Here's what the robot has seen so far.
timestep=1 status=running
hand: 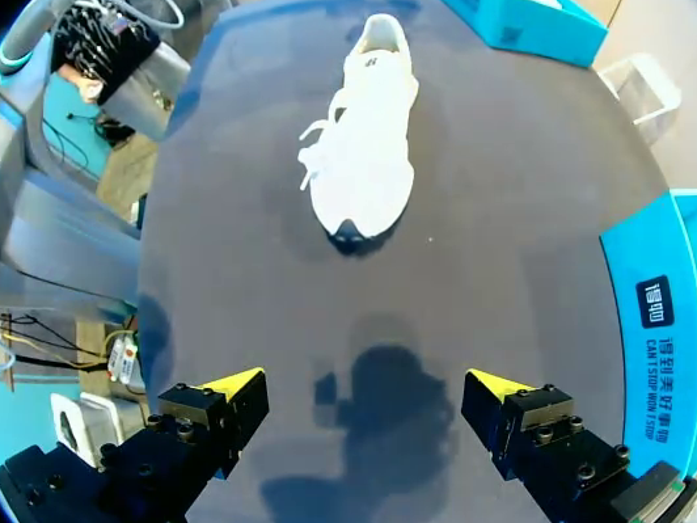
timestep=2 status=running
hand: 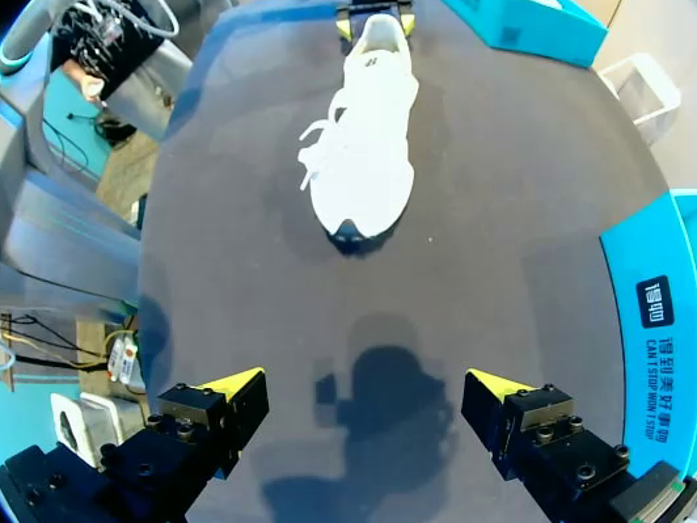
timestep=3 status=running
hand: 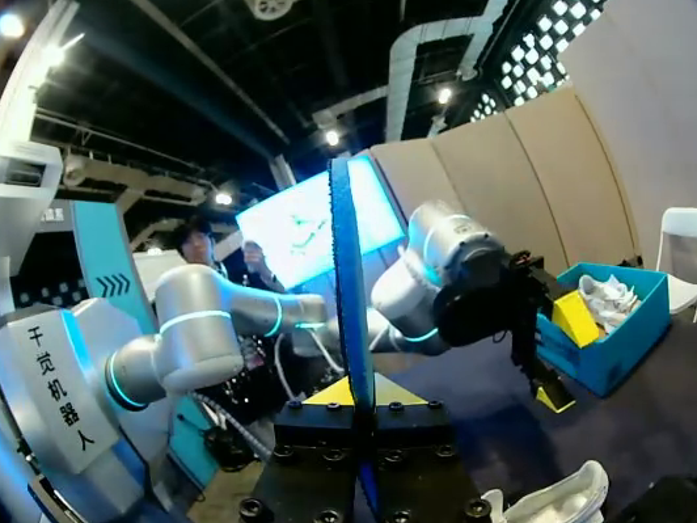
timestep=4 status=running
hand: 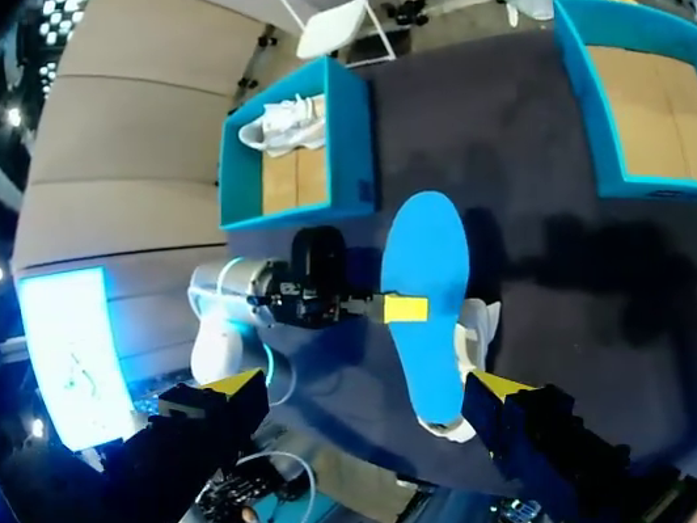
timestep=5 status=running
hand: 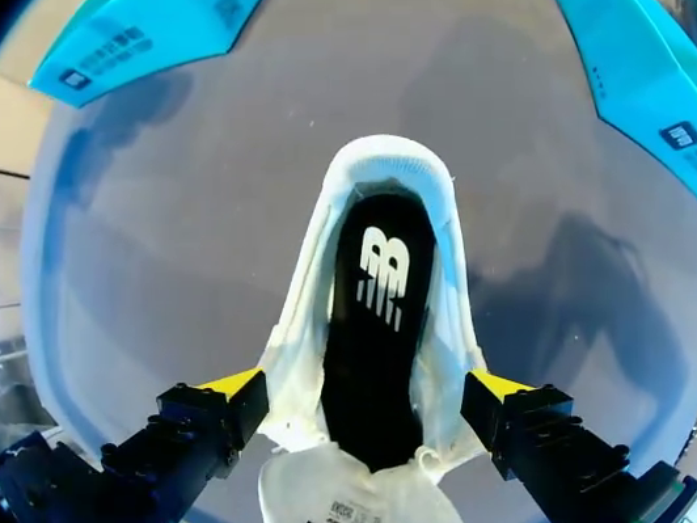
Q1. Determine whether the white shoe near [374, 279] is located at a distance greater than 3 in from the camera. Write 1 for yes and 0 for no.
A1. 1

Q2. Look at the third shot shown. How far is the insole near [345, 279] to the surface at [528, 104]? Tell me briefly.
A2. Straight line: 111.3 in.

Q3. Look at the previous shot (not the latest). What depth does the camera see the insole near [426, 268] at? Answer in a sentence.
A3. The camera is 10.1 in from the insole near [426, 268].

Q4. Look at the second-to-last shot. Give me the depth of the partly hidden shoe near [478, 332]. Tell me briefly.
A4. About 13.6 in.

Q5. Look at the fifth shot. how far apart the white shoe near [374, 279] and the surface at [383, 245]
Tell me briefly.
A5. Around 0.8 in.

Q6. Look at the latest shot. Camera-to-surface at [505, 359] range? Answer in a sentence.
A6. The surface at [505, 359] sits about 7.6 in away.

